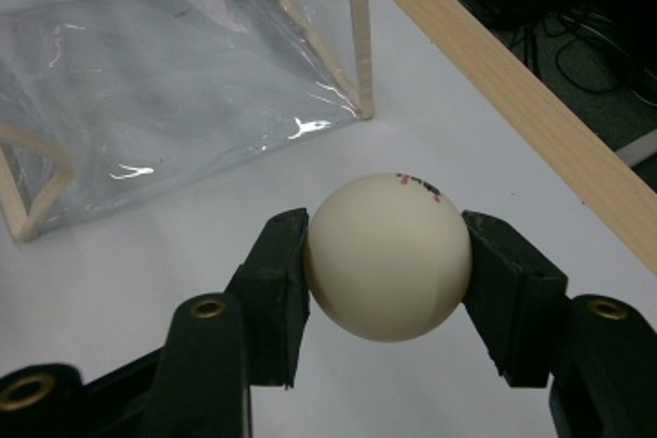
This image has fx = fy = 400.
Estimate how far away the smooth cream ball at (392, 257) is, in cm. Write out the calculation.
True size ≈ 3.5 cm
Edge pixels: (305, 257), (469, 257)
Size in pixels = 469 - 305 = 164 px
Distance from the camera = focal length · true size / size in pixels = 400 · 3.5 / 164 = 8.5 cm
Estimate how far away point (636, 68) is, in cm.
138.4
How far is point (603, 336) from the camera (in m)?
0.06
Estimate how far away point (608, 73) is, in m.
1.41
